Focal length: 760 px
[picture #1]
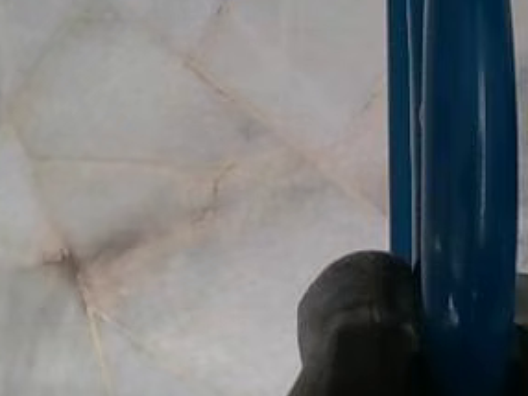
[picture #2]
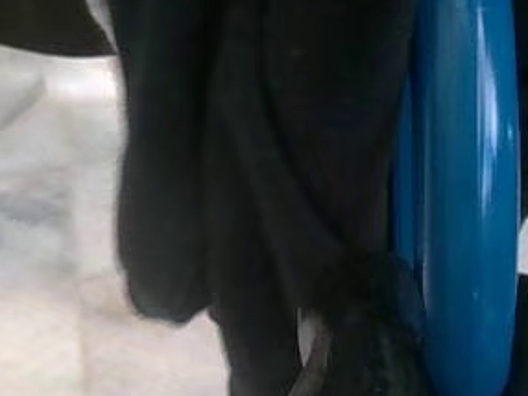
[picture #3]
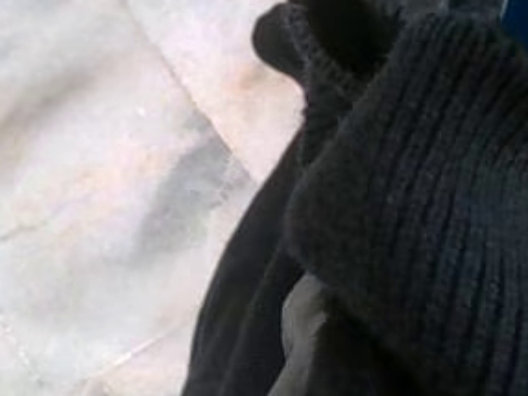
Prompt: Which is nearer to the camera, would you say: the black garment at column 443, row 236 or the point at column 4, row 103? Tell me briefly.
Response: Looks like the black garment at column 443, row 236.

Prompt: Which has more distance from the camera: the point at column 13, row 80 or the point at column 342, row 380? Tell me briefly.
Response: The point at column 13, row 80 is the more distant one.

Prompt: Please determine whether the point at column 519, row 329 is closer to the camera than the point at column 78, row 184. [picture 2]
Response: yep

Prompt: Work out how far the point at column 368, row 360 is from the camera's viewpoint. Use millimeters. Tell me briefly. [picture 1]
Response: 70 mm or so.

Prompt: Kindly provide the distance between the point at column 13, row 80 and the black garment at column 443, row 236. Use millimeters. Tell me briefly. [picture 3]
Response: It comes to 969 mm.

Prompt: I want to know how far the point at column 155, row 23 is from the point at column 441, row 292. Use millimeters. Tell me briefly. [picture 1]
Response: My estimate is 623 mm.

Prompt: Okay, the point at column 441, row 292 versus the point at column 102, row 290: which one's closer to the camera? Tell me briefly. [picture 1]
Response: It's the point at column 441, row 292.

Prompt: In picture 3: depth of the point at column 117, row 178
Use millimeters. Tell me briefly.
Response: Approximately 919 mm.

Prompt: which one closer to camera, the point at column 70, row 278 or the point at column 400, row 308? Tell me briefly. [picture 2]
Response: It looks like the point at column 400, row 308 is nearer.

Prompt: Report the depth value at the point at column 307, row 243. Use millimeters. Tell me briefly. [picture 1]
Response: The camera is 663 mm from the point at column 307, row 243.

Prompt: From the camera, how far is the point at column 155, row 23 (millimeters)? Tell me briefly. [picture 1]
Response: Depth: 662 mm.

